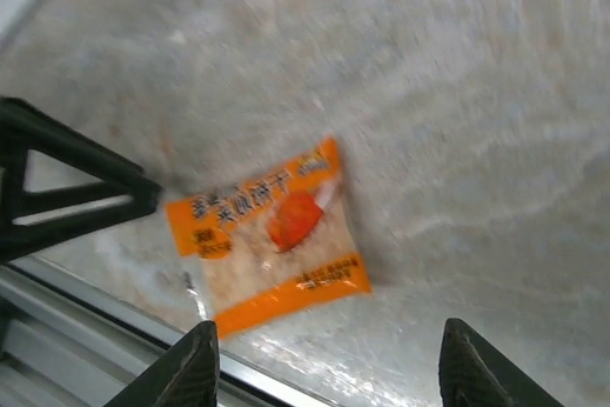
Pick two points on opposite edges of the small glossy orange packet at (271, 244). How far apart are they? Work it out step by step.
True span: about 6.5 cm
Endpoints: (252, 180), (292, 312)
Span in pixels = sqrt((292 - 252)^2 + (312 - 180)^2) = 138 px
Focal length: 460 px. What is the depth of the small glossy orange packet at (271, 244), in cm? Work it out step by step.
Depth = focal length * true span / span in pixels = 460 * 6.5 / 138 = 21.7 cm
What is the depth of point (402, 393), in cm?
20.0
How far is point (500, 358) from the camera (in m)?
0.075
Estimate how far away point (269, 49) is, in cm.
25.8
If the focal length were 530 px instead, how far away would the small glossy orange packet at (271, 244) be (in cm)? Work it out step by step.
Depth = focal length * true span / span in pixels = 530 * 6.5 / 138 = 25.0 cm
